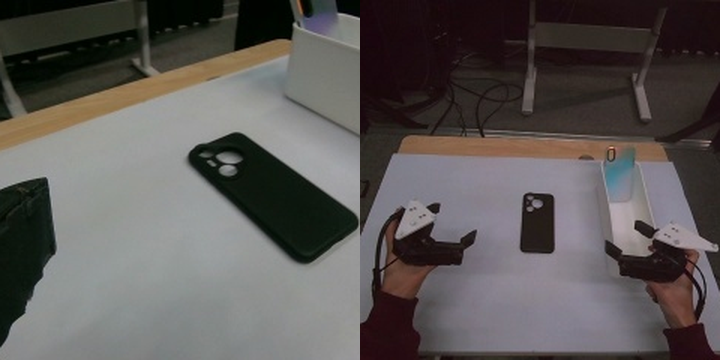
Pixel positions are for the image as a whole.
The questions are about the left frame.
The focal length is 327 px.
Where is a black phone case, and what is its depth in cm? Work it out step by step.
Location: (273, 195)
Endpoints: (215, 141), (332, 244)
Span in the image = √((332 - 215)² + (244 - 141)²) = 156 px
Real span ≈ 15.5 cm
Distance from the camera = focal length · real span / span in the image = 327 · 15.5 / 156 = 32.5 cm
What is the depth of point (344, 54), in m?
0.354
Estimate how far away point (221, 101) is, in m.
0.442
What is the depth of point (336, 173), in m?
0.337
